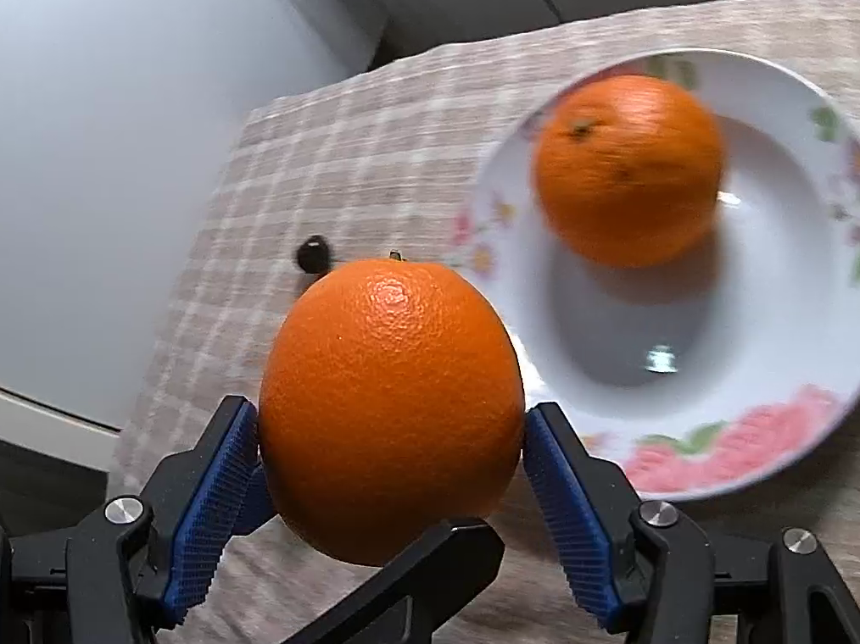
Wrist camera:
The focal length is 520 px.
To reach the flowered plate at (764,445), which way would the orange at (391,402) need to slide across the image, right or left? right
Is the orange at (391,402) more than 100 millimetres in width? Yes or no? no
